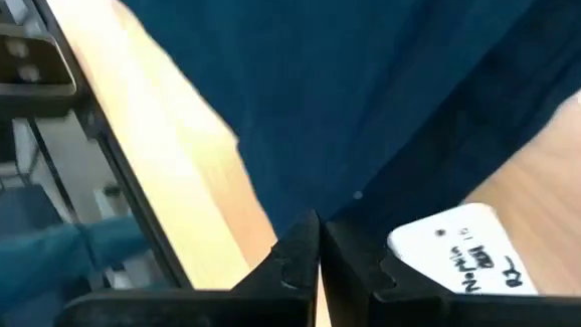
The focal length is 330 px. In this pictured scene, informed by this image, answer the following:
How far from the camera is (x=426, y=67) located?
10.8 cm

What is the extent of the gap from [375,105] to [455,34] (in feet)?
0.109

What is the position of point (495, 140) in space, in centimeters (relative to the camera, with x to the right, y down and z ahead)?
(6.5, -0.7, 10.2)

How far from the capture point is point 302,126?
0.135 metres

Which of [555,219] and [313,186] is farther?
[313,186]

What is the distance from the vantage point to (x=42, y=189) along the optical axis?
104.4 centimetres

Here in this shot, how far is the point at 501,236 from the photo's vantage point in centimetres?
10.2

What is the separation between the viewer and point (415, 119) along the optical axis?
0.111 m

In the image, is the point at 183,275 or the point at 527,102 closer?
the point at 527,102

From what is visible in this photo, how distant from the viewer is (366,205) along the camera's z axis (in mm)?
123

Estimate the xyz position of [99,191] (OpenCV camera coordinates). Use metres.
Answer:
(-0.929, 0.137, 1.567)

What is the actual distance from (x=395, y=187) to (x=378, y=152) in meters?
0.014

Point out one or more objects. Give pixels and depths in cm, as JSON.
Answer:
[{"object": "small white tag", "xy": [459, 252], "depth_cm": 10.3}]

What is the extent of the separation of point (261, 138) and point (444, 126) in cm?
7.4

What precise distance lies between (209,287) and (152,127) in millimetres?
92

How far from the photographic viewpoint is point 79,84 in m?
0.193

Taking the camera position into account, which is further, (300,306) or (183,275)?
(183,275)

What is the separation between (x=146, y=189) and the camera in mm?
187
